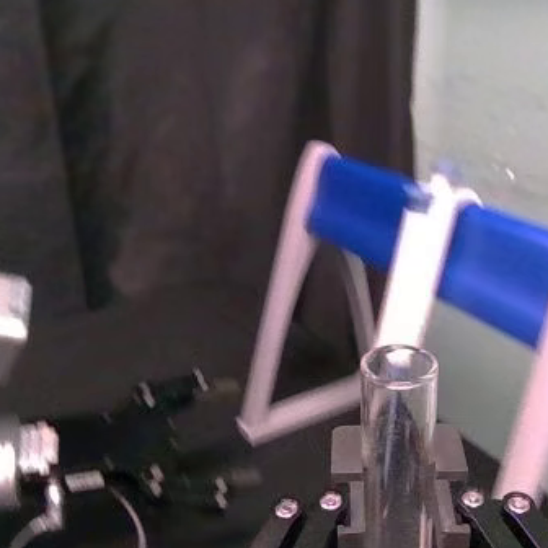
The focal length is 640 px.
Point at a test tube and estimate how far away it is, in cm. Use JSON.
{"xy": [397, 481], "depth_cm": 14.1}
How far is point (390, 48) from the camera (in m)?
0.927
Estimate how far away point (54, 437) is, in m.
0.414
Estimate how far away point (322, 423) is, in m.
0.642
